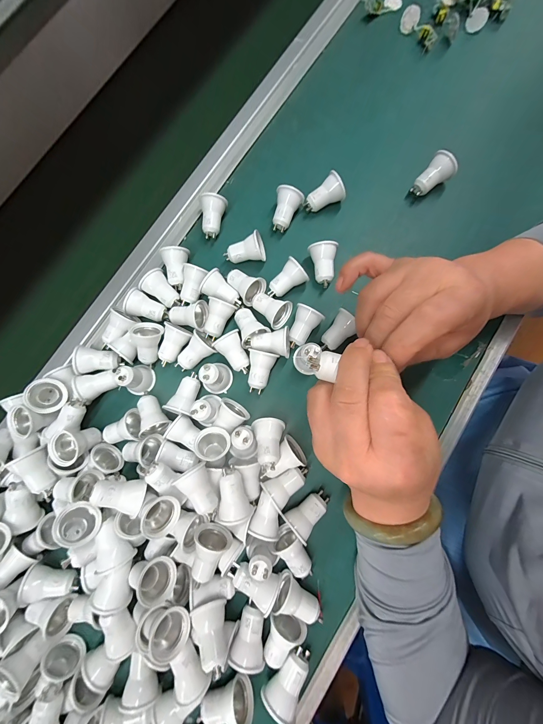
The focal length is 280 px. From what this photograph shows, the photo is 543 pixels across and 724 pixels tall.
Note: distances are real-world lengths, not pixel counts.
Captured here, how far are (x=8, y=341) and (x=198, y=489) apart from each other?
26.20 inches

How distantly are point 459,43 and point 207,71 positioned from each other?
1.511ft

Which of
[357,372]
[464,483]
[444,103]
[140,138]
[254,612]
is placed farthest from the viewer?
[140,138]

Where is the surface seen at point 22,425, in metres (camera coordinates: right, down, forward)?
(-0.248, 0.063, 0.277)

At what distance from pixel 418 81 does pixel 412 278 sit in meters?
0.362

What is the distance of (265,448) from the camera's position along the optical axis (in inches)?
10.25

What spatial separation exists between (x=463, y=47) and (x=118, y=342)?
23.47 inches

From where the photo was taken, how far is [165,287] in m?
0.317

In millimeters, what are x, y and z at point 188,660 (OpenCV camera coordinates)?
(-72, 259, 241)

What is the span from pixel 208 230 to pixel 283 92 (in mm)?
256

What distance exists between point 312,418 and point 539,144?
46.1 centimetres

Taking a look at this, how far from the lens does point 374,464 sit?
160 millimetres

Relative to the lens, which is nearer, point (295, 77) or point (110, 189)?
point (295, 77)

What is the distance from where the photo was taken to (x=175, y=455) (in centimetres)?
28.2

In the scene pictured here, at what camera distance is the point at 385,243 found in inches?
13.32

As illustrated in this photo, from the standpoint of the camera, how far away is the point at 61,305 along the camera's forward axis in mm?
697

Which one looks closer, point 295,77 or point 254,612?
point 254,612

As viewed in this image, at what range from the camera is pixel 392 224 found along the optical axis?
34.1cm

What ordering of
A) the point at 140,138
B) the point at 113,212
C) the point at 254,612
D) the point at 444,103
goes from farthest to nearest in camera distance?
the point at 113,212 → the point at 140,138 → the point at 444,103 → the point at 254,612

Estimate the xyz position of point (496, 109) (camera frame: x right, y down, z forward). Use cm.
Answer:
(29.3, -32.9, 36.3)

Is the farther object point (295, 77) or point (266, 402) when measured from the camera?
point (295, 77)

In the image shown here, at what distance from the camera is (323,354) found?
0.196 meters

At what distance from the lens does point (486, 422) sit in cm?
34.8
